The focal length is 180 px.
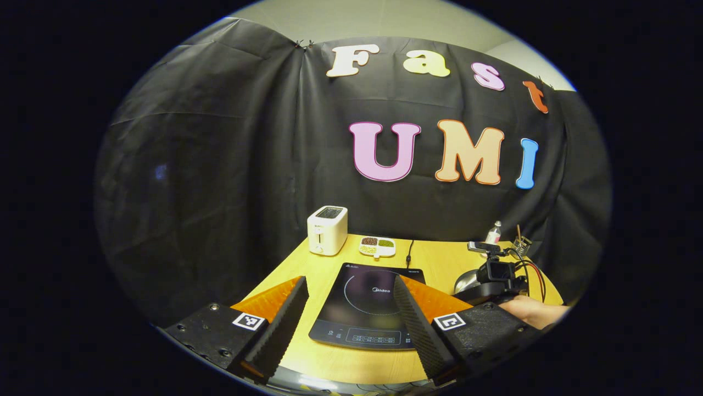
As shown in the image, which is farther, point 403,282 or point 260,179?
point 260,179

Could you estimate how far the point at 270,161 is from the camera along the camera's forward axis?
75.0 centimetres

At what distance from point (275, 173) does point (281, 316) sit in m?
0.820

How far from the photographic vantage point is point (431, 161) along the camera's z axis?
682mm

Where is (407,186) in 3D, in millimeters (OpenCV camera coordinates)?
(243, -75, 744)

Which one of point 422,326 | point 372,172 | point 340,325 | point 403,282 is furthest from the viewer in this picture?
point 372,172

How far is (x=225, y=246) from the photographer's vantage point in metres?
0.517

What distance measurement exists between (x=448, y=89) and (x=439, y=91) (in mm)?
53

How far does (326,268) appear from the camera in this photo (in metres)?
0.570

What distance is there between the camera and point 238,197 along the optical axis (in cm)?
57.3

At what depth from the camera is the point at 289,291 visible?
10.7 cm

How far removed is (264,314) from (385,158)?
2.472 ft

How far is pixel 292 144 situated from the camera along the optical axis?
813 mm

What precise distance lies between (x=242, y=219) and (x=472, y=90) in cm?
121.3

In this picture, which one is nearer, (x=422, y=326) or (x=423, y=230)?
(x=422, y=326)

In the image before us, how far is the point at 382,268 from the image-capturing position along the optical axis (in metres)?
0.512

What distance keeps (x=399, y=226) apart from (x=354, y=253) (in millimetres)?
267

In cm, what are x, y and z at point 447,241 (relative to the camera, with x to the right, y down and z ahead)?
(46.5, 22.4, 74.8)

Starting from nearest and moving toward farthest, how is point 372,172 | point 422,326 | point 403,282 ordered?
point 422,326, point 403,282, point 372,172

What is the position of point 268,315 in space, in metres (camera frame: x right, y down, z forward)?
(-0.048, 0.075, 0.072)

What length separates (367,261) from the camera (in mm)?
626

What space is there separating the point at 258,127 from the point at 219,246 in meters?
0.561

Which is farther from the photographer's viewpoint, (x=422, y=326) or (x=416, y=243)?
(x=416, y=243)
